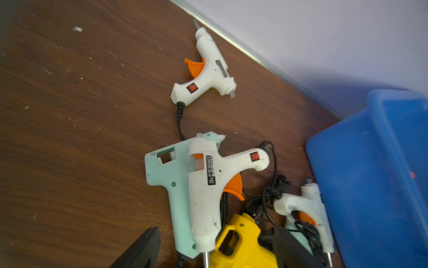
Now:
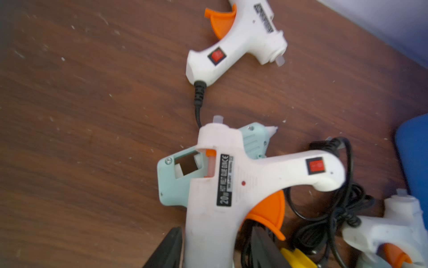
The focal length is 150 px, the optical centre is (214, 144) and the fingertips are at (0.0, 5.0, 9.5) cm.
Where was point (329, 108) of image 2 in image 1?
[265, 126]
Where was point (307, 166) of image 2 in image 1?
[250, 157]
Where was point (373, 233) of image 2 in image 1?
[288, 201]
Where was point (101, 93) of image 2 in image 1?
[108, 103]
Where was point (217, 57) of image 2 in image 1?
[192, 88]
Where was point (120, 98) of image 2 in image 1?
[123, 108]
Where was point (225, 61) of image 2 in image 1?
[197, 91]
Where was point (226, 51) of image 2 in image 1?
[198, 85]
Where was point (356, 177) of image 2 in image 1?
[283, 171]
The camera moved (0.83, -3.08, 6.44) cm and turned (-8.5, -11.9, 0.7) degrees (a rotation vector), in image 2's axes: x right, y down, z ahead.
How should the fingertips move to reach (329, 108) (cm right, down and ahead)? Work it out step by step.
Same point in image 1: (265, 126)
Lens distortion: small
Corrected for the turn = (265, 126) rotated by (8.5, 11.9, -0.7) degrees = (305, 99)
Disparity in x = 305 - 329 = -24 px
Pixels from centre = 305 - 214 = 91 px
Depth = (focal length * move right - pixels from centre * move ahead) / disparity = (150 * 0.83 - 91 * 6.44) / (-24) = (124.5 - 586.04) / (-24) = -461.54 / (-24) = 19.2 cm
Right of the camera ≈ 14.8 cm
Down from the camera ≈ -4.4 cm
From the fingertips = (right, down, depth) - fingertips = (14.8, -4.4, 19.2) - (0.0, 5.0, 9.5) = (14.8, -9.4, 9.7) cm
Between the fingers? no
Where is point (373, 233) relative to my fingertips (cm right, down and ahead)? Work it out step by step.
Same point in image 1: (288, 201)
Lens distortion: small
Corrected for the turn = (288, 201) rotated by (8.5, 11.9, -0.7) degrees = (328, 181)
Disparity in y = 181 - 233 = -52 px
Pixels from centre = 181 - 144 = 37 px
Depth = (focal length * move down - pixels from centre * move ahead) / disparity = (150 * (-3.08) - 37 * 6.44) / (-52) = (-462 - 238.28) / (-52) = -700.28 / (-52) = 13.5 cm
Right of the camera ≈ 14.5 cm
Down from the camera ≈ 7.4 cm
From the fingertips = (right, down, depth) - fingertips = (14.5, 7.4, 13.5) - (0.0, 5.0, 9.5) = (14.5, 2.4, 4.0) cm
Between the fingers? no
